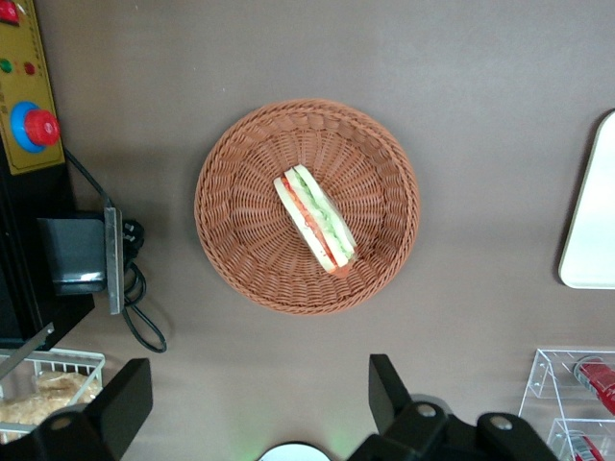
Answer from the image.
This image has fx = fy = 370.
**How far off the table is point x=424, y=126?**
0.0 centimetres

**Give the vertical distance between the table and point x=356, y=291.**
5.1 centimetres

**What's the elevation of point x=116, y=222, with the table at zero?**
7.3 centimetres

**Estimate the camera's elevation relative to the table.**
52.5 centimetres

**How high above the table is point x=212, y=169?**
5.7 centimetres

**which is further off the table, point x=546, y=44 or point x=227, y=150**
point x=227, y=150

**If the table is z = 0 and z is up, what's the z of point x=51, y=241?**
7.5 centimetres

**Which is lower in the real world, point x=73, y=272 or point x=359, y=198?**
point x=359, y=198

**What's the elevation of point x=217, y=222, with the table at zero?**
3.6 centimetres

